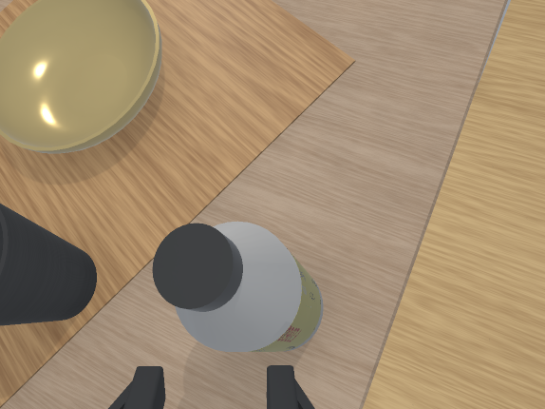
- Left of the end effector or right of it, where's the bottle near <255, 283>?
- Right.
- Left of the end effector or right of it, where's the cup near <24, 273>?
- Left.
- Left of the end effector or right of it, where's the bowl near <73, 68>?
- Left.
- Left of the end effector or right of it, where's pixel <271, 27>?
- Right.
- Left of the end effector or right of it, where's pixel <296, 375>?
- Right.
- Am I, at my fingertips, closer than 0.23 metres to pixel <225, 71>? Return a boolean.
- False
